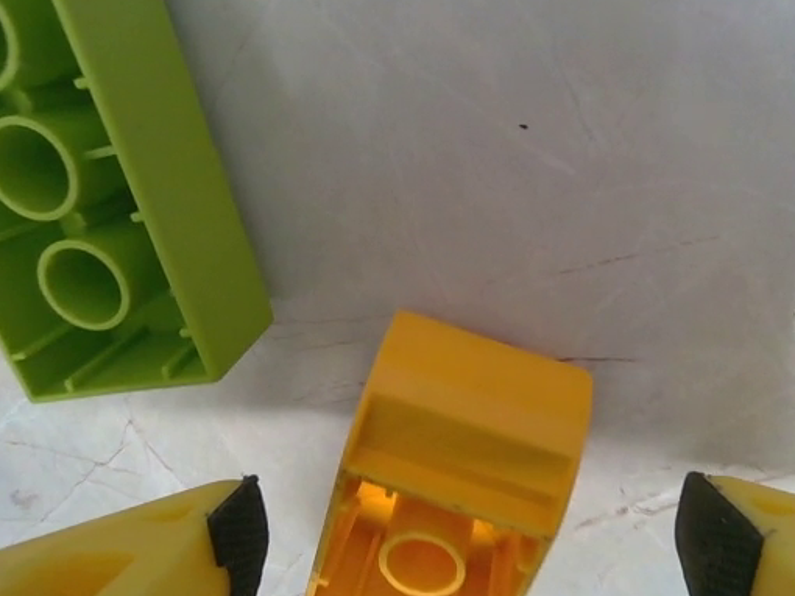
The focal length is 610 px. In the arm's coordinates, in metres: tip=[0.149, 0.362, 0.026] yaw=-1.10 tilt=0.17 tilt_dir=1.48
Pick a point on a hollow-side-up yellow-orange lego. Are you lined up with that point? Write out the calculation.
Hollow-side-up yellow-orange lego: at (471, 440)
Going straight down, the gripper lands at: (470, 509)
Offset right in the picture ≈ 0.001 m
Offset up in the picture ≈ 0.014 m
Picture right, in the arm's axes = (cos(yaw), sin(yaw)) = (cos(-1.10), sin(-1.10)) = (0.454, -0.891)
Picture up, in the arm's axes = (-sin(yaw), cos(yaw)) = (0.891, 0.454)
Move = offset right · picture right + offset up · picture up = 0.001 · (0.454, -0.891) + 0.014 · (0.891, 0.454) = (0.013, 0.005) m
New position = tip + move = (0.149, 0.362) + (0.013, 0.005) = (0.162, 0.367) m
Distance to move = √(0.013² + 0.005²) = 0.014 m
Lined up (within 0.02 m)? 0.014 < 0.02, so yes
